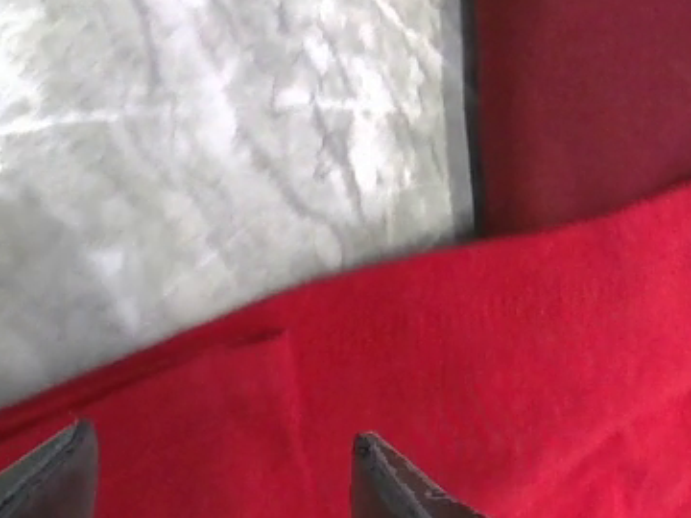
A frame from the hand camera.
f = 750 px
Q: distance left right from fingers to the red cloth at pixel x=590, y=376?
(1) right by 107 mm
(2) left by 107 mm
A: 1
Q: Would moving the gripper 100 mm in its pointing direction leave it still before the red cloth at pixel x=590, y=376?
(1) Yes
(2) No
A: 2
